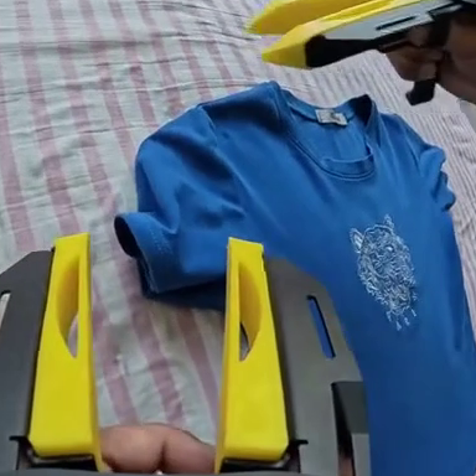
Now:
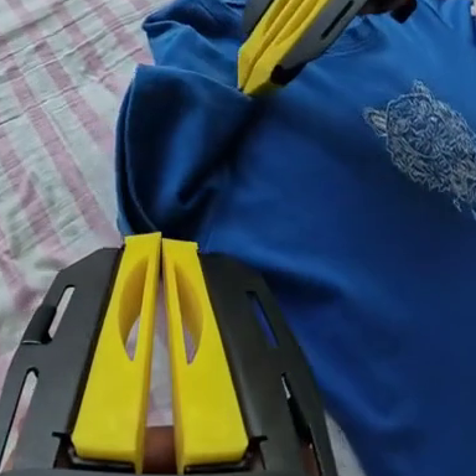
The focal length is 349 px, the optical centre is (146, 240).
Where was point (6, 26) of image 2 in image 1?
[108, 33]
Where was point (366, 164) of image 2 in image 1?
[343, 271]
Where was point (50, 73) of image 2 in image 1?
[141, 103]
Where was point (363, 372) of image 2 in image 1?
hidden
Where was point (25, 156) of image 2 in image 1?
[111, 175]
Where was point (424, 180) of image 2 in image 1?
[374, 292]
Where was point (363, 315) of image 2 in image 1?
hidden
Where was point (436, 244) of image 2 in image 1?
[370, 338]
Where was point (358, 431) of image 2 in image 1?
hidden
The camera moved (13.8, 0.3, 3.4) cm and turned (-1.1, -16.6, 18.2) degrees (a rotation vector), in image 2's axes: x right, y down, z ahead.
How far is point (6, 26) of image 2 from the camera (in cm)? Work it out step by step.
Same point in image 1: (108, 33)
Lens distortion: too large to triangulate
Estimated depth: about 32.3 cm
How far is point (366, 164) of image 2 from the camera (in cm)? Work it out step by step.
Same point in image 1: (343, 271)
Lens distortion: too large to triangulate
Estimated depth: about 25.0 cm
